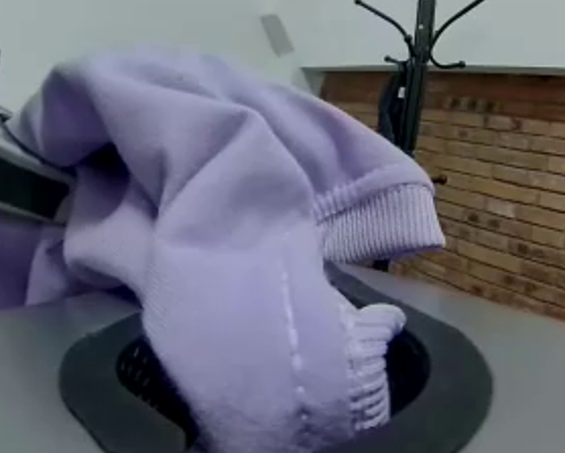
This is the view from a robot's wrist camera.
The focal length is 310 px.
The point at (110, 35) appears at a camera distance of eighty-nine centimetres.
A string stretched from the point at (368, 198) to the point at (275, 33) would measure one hundred fifty centimetres.
The camera's distance to the ribbed cuff near (377, 198) comes out to eleven centimetres.
Along the camera's viewing axis, the point at (275, 33) is one hundred twenty-nine centimetres out.
The range from the camera to the point at (507, 191) is ninety-three centimetres.
The picture puts the point at (368, 198) at a depth of eleven centimetres.
